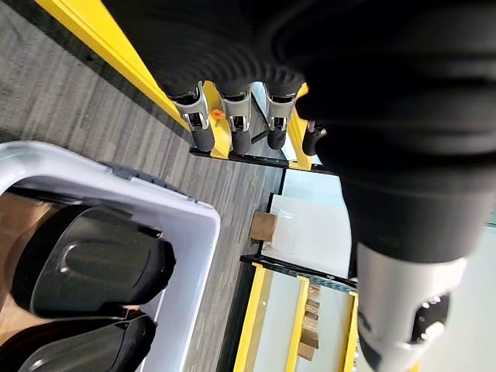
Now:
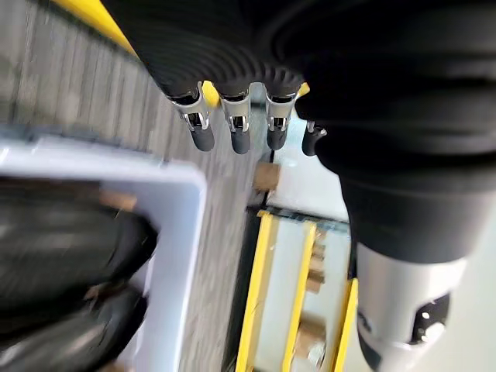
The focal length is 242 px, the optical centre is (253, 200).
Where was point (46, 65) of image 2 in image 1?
[95, 119]
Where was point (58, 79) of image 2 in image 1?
[102, 130]
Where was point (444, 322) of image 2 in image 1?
on the gripper
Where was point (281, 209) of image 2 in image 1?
[275, 262]
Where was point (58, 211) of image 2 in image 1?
[114, 229]
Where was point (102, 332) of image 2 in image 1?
[115, 353]
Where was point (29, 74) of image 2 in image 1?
[81, 124]
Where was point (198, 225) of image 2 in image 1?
[211, 258]
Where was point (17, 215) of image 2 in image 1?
[90, 226]
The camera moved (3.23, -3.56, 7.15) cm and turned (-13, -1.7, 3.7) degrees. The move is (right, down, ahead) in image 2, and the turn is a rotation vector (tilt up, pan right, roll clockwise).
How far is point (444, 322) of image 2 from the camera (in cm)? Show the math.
Match in image 1: it moves with the camera, so can't triangulate
Depth ~ 6.2 cm
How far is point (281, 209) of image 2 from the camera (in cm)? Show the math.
Match in image 1: (275, 262)
Lens distortion: small
Without the rotation = (275, 262) rotated by (13, 1.7, -3.7) degrees = (284, 204)
Parallax in y = 204 - 209 = -5 px, too small to triangulate
Depth ~ 187.7 cm
